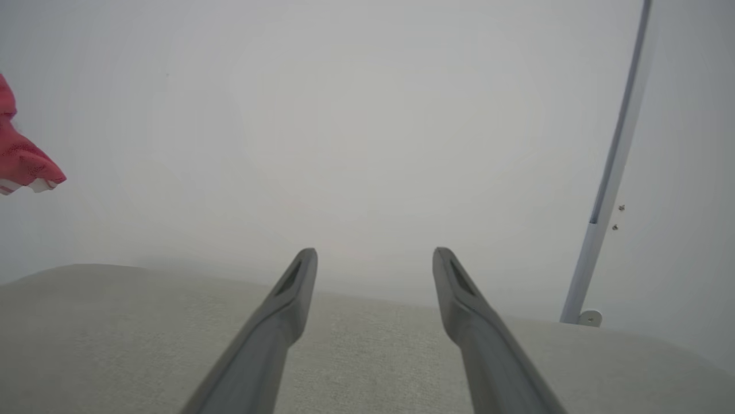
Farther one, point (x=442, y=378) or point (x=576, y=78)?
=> point (x=576, y=78)
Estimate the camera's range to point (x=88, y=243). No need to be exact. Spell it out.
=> sixty-six centimetres
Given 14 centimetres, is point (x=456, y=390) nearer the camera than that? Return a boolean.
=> false
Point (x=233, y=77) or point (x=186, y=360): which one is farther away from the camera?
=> point (x=233, y=77)
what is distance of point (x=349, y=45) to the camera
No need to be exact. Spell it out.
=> forty-four centimetres
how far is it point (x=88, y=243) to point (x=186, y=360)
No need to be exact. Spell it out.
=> sixty centimetres
